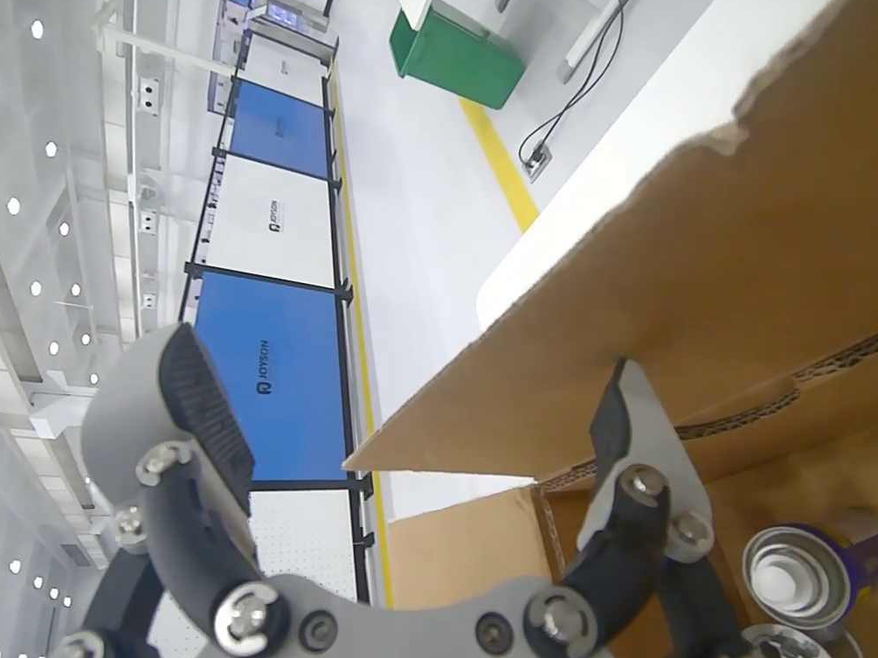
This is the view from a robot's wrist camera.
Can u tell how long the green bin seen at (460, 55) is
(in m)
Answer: 0.55m.
